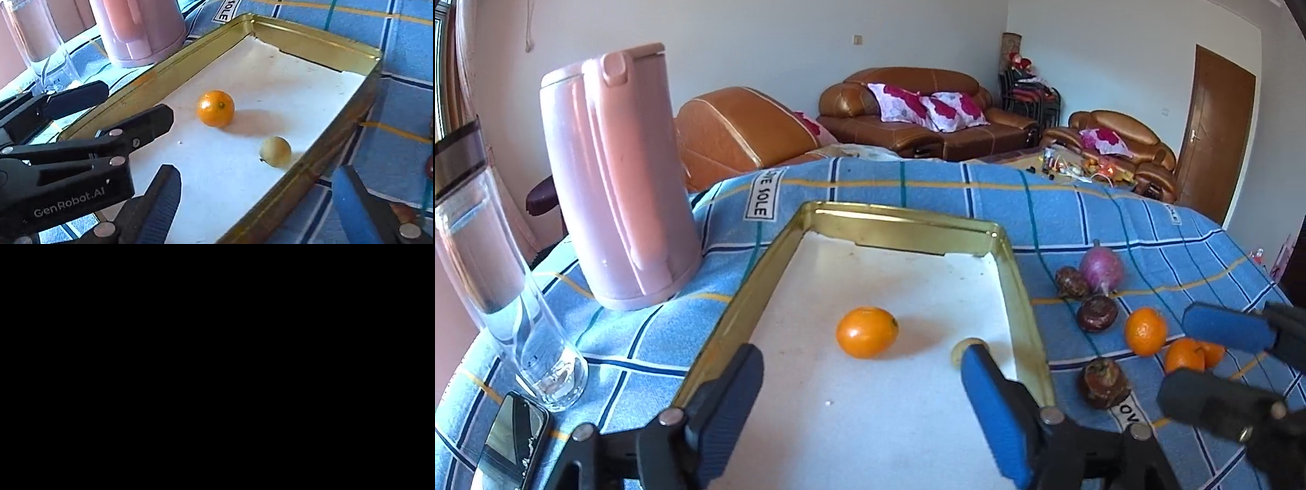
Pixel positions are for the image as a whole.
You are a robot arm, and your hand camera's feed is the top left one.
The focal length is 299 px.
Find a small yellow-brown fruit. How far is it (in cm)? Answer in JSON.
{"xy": [275, 151], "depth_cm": 24.1}
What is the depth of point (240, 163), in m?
0.252
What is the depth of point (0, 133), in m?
0.122
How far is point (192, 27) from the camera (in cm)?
47.8
